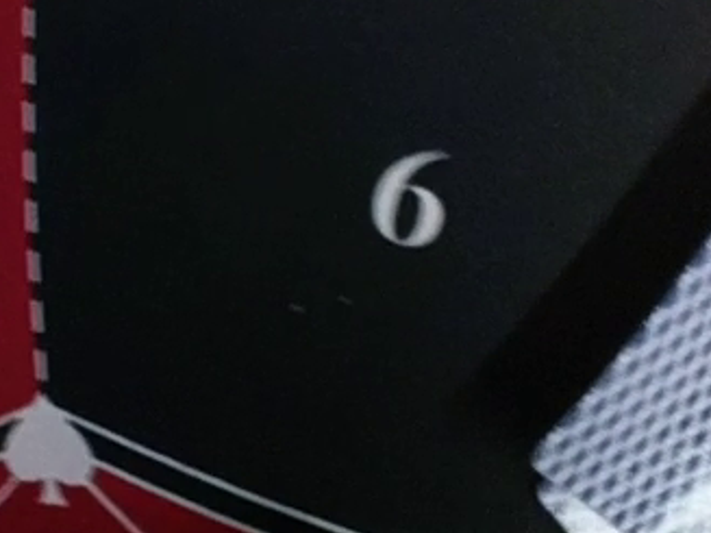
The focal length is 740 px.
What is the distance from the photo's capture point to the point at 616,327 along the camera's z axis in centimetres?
10.0

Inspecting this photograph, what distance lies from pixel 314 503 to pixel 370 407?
0.054 ft

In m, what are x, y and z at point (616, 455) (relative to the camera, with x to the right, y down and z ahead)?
(0.034, 0.024, 0.090)

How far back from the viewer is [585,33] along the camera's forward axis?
0.322ft

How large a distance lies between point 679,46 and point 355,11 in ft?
0.155

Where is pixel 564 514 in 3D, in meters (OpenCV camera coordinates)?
(0.030, 0.035, 0.100)

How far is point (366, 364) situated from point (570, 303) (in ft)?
0.097

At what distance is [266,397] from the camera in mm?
103

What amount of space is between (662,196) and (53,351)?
0.300 ft

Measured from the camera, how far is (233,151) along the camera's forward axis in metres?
0.102

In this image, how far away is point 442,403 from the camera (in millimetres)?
102

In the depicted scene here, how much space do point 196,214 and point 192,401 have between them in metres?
0.027

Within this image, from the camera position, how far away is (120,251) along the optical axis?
0.340 feet

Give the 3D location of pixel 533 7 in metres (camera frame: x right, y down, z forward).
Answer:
(0.026, -0.036, 0.098)

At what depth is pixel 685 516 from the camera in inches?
3.61

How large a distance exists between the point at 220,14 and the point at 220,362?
50mm

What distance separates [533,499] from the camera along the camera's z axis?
102 millimetres

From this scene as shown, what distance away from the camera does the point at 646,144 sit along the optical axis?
98 millimetres
